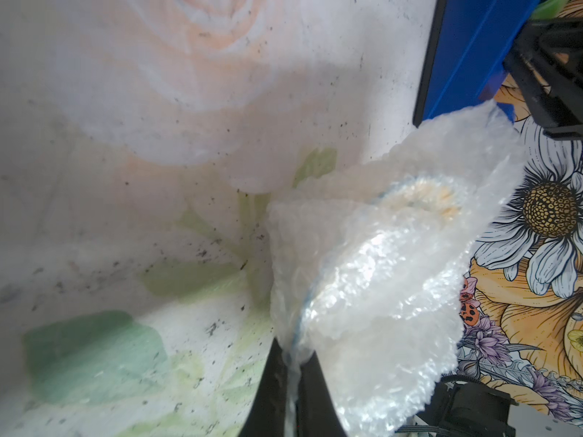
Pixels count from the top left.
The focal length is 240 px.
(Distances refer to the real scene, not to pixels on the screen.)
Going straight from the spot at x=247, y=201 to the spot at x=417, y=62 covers 7 in.
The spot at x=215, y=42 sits 3 in from the camera.
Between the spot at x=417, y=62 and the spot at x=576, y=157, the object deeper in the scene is the spot at x=576, y=157.
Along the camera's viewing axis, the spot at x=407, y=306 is 5 in out.
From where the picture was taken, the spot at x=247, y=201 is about 4 in away.
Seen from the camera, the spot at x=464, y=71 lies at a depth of 7 in.
